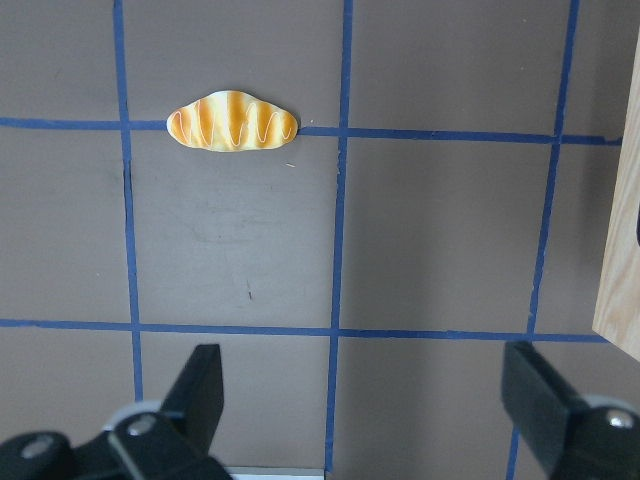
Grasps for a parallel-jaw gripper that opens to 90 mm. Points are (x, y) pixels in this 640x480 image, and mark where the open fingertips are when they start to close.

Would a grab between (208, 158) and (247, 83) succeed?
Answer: Yes

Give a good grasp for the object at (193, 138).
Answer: [[233, 81], [236, 159]]

